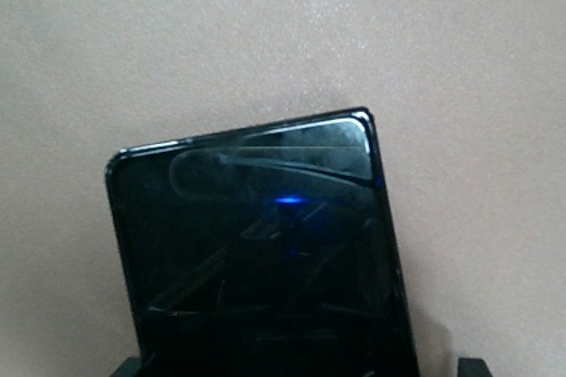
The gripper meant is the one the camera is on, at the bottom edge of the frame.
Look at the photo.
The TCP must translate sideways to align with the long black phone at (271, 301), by 0.8 centimetres to the left.
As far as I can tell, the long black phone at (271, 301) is 12.9 centimetres from the camera.
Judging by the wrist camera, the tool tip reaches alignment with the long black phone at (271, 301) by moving up.
